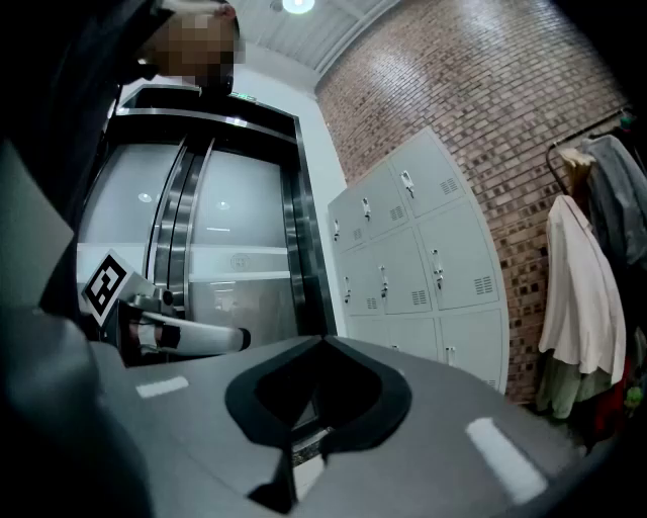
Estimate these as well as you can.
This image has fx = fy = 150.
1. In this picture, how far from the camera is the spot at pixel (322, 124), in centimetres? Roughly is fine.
191cm.
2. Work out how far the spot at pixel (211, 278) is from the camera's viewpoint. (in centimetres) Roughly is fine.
84cm.
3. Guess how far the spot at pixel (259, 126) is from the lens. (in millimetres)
1120mm.
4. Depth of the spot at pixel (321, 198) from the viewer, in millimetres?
1319mm.
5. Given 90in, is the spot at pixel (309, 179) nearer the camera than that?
Yes.
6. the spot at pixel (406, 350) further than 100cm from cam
No.
